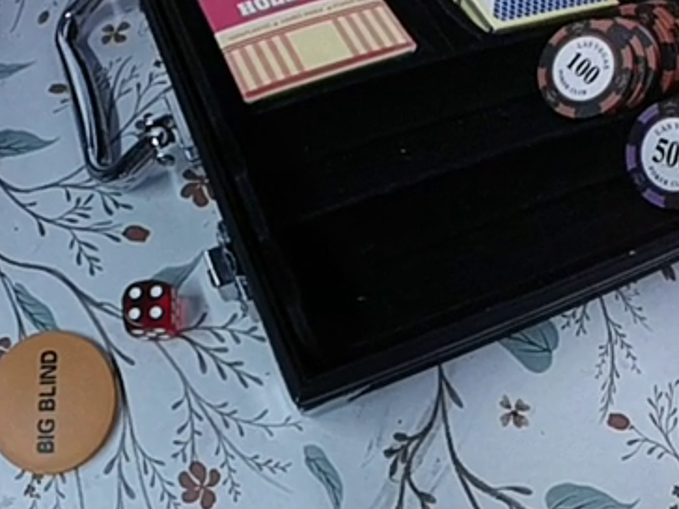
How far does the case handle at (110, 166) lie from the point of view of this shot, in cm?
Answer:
Around 21 centimetres
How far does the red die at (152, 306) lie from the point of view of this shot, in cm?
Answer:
Around 20 centimetres
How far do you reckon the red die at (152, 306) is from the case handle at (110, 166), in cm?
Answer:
Around 6 centimetres
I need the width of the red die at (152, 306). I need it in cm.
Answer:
Around 2 centimetres
